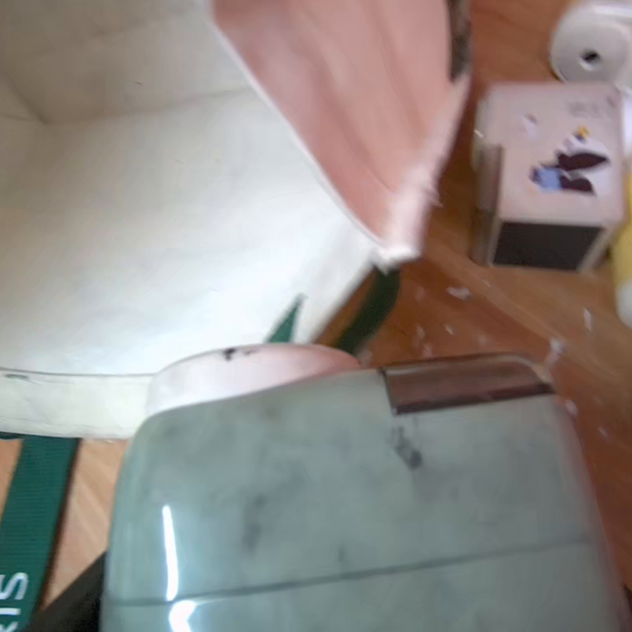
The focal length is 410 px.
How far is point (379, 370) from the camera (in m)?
0.07
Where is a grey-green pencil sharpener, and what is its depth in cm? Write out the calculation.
Position in the image: (346, 513)
Endpoints: (112, 521), (599, 521)
Size in pixels = 599 - 112 = 487 px
Real size ≈ 7.6 cm
Distance from the camera = focal length × real size / size in pixels = 410 × 7.6 / 487 = 6.4 cm
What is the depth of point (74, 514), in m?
0.22
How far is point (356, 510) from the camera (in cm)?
6.2
